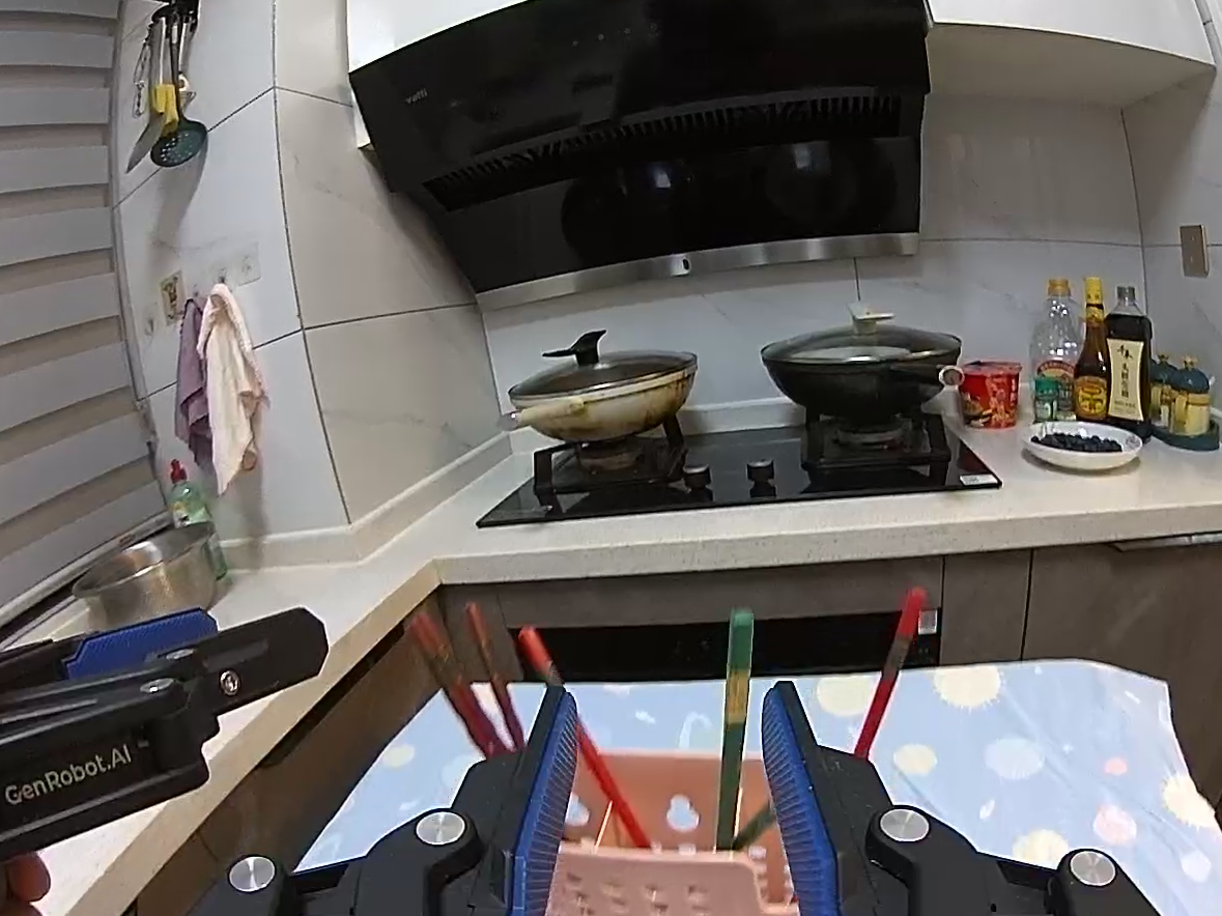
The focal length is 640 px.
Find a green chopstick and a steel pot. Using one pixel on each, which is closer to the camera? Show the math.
Green chopstick: at (730, 811), depth ≈ 23.2 cm
Steel pot: at (592, 400), depth ≈ 93.9 cm
Comparison: 23.2 < 93.9
Closer to the camera: green chopstick
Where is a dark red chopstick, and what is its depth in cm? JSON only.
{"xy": [914, 596], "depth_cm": 27.0}
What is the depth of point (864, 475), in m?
0.90
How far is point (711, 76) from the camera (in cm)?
74.5
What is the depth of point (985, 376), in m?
1.03
